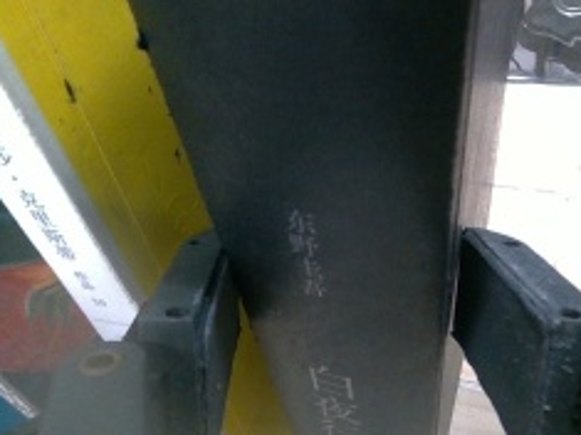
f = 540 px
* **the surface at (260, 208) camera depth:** 7.0 cm
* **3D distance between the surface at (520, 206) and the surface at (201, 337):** 26.5 cm
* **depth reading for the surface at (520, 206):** 29.6 cm
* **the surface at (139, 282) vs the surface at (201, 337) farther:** the surface at (139, 282)
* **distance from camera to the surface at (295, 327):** 8.6 cm
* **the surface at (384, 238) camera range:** 6.7 cm
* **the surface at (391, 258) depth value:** 6.9 cm
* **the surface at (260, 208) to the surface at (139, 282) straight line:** 3.7 cm
